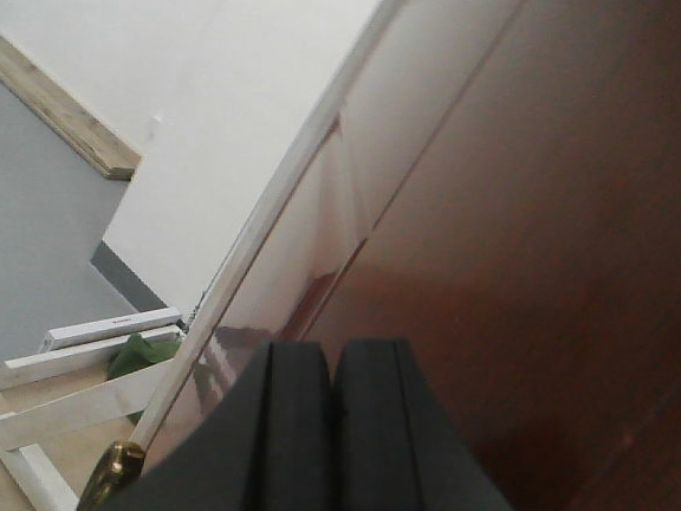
[INFO] estimated 3D distance, pixel (559, 448) to pixel (636, 116): 0.065 metres.
[INFO] estimated 3D distance, pixel (611, 90) to pixel (14, 480): 1.651 metres.
[INFO] estimated 3D distance, pixel (435, 44) to pixel (66, 298): 2.233 metres.
[INFO] viewer distance to pixel (660, 38): 0.116 metres.
[INFO] more distant: pixel (14, 480) or pixel (611, 90): Pixel (14, 480).
